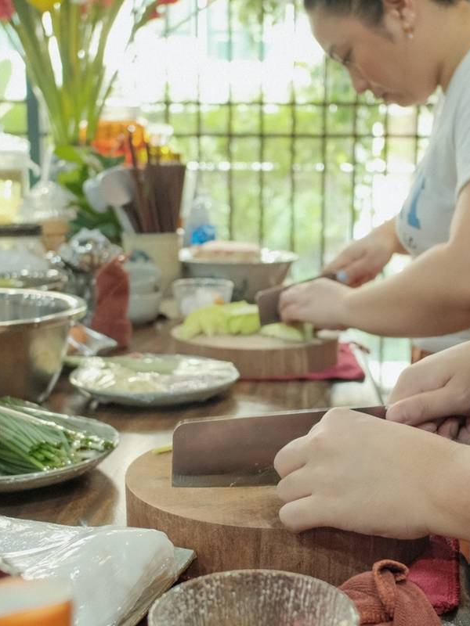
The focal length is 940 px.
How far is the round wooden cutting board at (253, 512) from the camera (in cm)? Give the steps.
Edges: (130, 463), (414, 558)
Actual span ≈ 29.8 cm
Apparent span = √((414 − 130)² + (558 − 463)²) = 299 px
Distance = focal length × actual span / apparent span = 940 × 29.8 / 299 = 93.7 cm
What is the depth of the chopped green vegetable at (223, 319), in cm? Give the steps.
Edges: (174, 331), (261, 326)
Actual span ≈ 19.2 cm
Apparent span = √((261 − 174)² + (331 − 326)²) = 87 px
Distance = focal length × actual span / apparent span = 940 × 19.2 / 87 = 207.4 cm
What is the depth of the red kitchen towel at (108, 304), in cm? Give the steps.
Edges: (118, 257), (117, 350)
Actual span ≈ 20.6 cm
Apparent span = √((118 − 117)² + (350 − 257)²) = 93 px
Distance = focal length × actual span / apparent span = 940 × 20.6 / 93 = 208.2 cm
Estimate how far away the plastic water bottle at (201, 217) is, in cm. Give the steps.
Edges: (198, 195), (200, 244)
Actual span ≈ 16.7 cm
Apparent span = √((200 − 198)² + (244 − 195)²) = 49 px
Distance = focal length × actual span / apparent span = 940 × 16.7 / 49 = 320.4 cm
